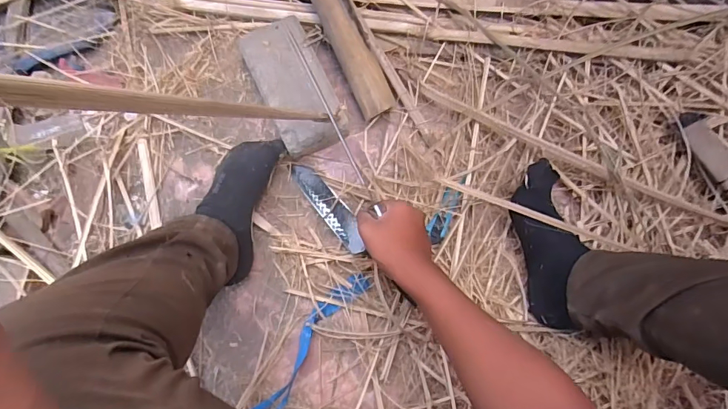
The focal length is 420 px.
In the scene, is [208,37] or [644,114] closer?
[644,114]

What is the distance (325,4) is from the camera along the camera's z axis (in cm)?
63.4

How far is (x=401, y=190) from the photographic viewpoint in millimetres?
648

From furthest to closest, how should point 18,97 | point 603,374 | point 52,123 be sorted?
point 52,123 > point 603,374 > point 18,97

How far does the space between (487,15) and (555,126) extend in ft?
0.697

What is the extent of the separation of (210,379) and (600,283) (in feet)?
1.841

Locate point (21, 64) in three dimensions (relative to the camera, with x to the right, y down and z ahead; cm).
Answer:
(-53.9, -22.0, 66.6)

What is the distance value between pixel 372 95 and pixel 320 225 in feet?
0.712

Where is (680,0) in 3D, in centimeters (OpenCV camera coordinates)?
(48.9, -31.5, 64.3)

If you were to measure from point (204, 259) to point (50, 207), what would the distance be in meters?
0.329

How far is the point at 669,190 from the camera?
0.610m

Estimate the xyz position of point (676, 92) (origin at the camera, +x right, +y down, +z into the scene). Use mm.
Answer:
(470, -169, 626)

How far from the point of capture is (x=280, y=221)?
26.47 inches

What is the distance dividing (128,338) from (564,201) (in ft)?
2.033

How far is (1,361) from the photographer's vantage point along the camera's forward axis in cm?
14.0

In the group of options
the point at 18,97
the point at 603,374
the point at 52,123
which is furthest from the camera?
the point at 52,123

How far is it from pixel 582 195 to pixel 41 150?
2.711ft

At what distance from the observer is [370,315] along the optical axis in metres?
0.643

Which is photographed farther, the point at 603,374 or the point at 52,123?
the point at 52,123

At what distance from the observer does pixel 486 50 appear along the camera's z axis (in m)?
0.670

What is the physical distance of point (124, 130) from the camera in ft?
2.228

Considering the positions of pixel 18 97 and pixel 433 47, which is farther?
pixel 433 47

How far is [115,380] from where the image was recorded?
233mm
